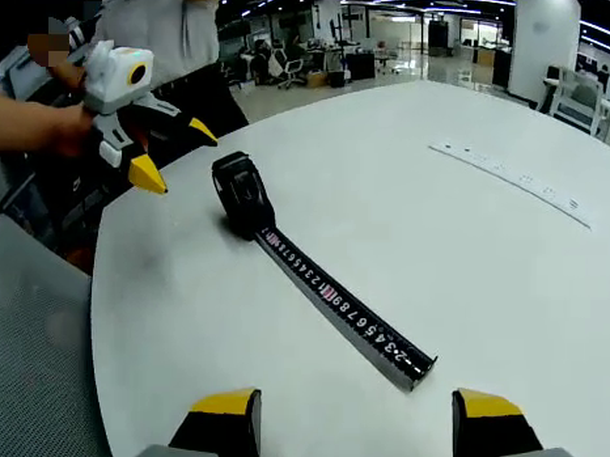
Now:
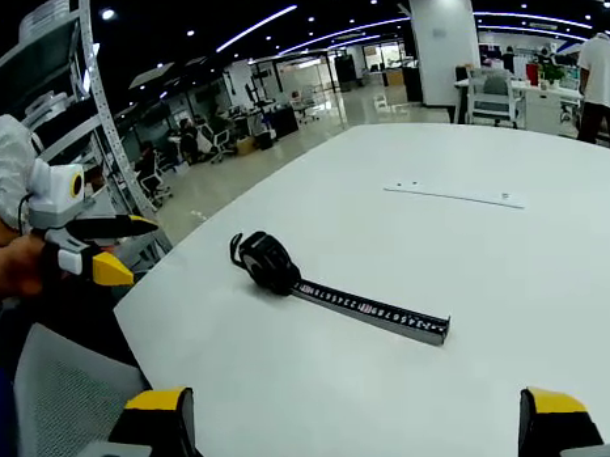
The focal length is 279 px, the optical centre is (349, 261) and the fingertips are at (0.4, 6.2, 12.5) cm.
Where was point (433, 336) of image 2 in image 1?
[401, 376]
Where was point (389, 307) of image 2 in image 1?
[358, 303]
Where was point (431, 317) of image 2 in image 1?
[411, 345]
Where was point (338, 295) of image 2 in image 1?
[303, 260]
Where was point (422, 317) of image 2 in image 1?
[397, 339]
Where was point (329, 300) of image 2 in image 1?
[290, 263]
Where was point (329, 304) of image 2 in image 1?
[288, 269]
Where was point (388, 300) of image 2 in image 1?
[361, 294]
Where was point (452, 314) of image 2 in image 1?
[440, 353]
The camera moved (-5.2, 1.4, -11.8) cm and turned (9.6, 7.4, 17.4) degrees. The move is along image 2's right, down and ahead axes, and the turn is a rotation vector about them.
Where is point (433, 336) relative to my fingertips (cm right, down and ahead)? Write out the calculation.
Match in image 1: (401, 376)
Lens distortion: small
Corrected for the turn = (401, 376) rotated by (-9.6, -7.4, -17.4) degrees = (409, 414)
Disparity in y = 414 − 336 = 78 px
Pixels from centre = 414 − 261 = 153 px
Depth = (focal length × move down − pixels from centre × move ahead) ÷ disparity = (279 × 1.4 − 153 × (-11.8)) ÷ 78 = (390.6 − (-1805.4)) ÷ 78 = 2196 ÷ 78 = 28.2 cm
Right of the camera ≈ 9.0 cm
Down from the camera ≈ 8.0 cm
From the fingertips = (right, down, depth) − fingertips = (9.0, 8.0, 28.2) − (0.4, 6.2, 12.5) = (8.6, 1.8, 15.7) cm
Is that point where the fingertips would close? no
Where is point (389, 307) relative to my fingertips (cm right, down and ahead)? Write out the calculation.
Match in image 1: (358, 303)
Lens distortion: small
Corrected for the turn = (358, 303) rotated by (-9.6, -7.4, -17.4) degrees = (342, 353)
Disparity in x = 342 − 389 = -47 px
Pixels from centre = 342 − 349 = -7 px
Depth = (focal length × move right − pixels from centre × move ahead) ÷ disparity = (279 × (-5.2) − (-7) × (-11.8)) ÷ (-47) = (-1450.8 − 82.6) ÷ (-47) = -1533.4 ÷ (-47) = 32.6 cm
Right of the camera = (x − centre x) × depth ÷ focal length = (389 − 349) × 32.6 ÷ 279 = 4.7 cm
Down from the camera = (y − centre y) × depth ÷ focal length = (307 − 261) × 32.6 ÷ 279 = 5.4 cm
From the fingertips = (right, down, depth) − fingertips = (4.7, 5.4, 32.6) − (0.4, 6.2, 12.5) = (4.3, -0.8, 20.1) cm
Is that point where the fingertips would close? no
